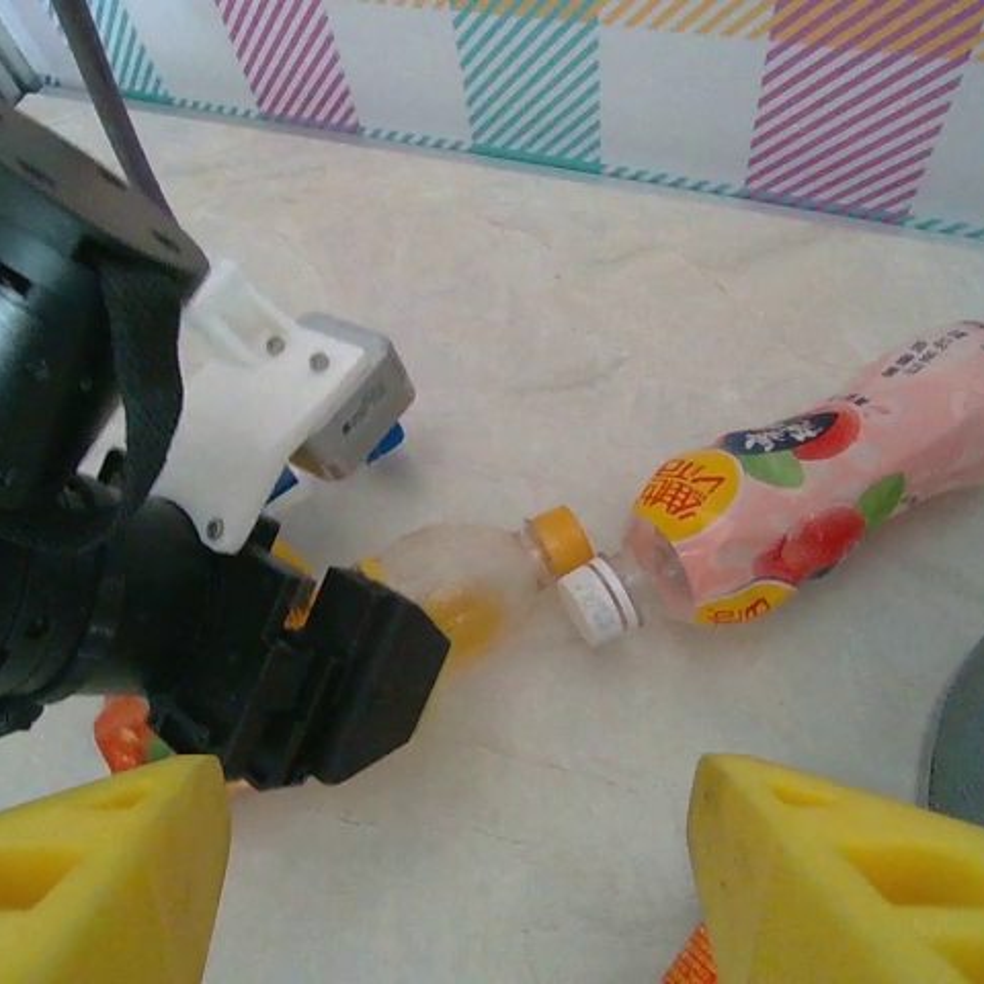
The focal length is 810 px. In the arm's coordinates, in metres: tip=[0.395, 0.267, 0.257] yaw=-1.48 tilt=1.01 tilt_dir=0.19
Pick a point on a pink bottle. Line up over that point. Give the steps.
Pink bottle: pixel (833, 482)
Spot straight below the gripper: (563, 921)
Gap right in the picture: about 0.113 m
Gap up in the picture: about 0.137 m
Picture right, in the arm's axes = (cos(yaw), sin(yaw)) = (cos(-1.48), sin(-1.48)) = (0.091, -0.996)
Picture up, in the arm's axes = (-sin(yaw), cos(yaw)) = (0.996, 0.091)
Move = gap right * picture right + gap up * picture up = 0.113 * (0.091, -0.996) + 0.137 * (0.996, 0.091) = (0.147, -0.100) m
Goal = tip + move = (0.395, 0.267) + (0.147, -0.100) = (0.542, 0.167) m
Length of the move = sqrt(0.147^2 + (-0.100)^2) = 0.178 m
Lined up before the move (within 0.02 m)? 0.178 >= 0.02, so no
